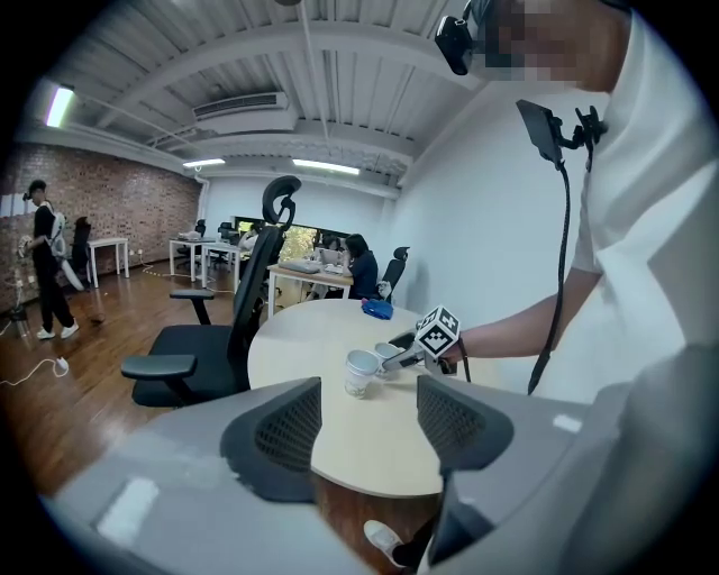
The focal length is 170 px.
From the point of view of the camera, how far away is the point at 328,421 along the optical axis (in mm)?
287

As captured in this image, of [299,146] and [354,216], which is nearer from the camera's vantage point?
[299,146]

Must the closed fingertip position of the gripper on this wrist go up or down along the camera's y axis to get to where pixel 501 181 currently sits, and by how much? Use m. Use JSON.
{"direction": "up", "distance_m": 0.722}

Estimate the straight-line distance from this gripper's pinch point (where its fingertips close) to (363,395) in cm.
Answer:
32.7

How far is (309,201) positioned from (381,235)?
1.786 meters

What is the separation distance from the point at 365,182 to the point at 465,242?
2.737 meters

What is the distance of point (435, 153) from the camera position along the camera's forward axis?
166.9 centimetres

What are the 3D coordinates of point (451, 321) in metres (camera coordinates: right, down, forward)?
(0.191, 0.069, 0.336)

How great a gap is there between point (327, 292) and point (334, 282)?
729 mm

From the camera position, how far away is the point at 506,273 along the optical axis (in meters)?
0.733

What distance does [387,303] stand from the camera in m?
0.987

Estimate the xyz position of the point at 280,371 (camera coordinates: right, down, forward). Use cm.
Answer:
(-20.8, 20.8, 38.4)

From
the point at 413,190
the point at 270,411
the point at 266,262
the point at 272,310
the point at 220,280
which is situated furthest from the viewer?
the point at 220,280

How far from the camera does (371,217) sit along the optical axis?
366.0 cm

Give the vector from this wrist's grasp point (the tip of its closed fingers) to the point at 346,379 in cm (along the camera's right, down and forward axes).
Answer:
(-4.2, 14.7, 24.4)

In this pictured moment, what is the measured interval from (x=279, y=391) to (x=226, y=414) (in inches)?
1.30

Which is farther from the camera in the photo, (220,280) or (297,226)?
(297,226)

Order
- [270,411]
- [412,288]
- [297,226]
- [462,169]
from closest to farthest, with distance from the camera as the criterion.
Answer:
[270,411]
[462,169]
[412,288]
[297,226]

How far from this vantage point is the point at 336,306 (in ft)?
2.972

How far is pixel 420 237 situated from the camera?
6.172 feet

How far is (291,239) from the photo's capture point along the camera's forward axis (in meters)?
3.651

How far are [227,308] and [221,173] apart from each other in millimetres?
3550

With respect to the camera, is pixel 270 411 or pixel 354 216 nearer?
pixel 270 411

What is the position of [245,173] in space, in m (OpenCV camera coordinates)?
(-2.668, -2.674, 2.979)

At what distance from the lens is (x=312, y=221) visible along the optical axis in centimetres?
357.7

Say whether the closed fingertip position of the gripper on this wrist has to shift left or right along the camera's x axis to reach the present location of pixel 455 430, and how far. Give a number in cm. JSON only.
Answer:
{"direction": "right", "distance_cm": 4.0}

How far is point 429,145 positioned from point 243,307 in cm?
251.4
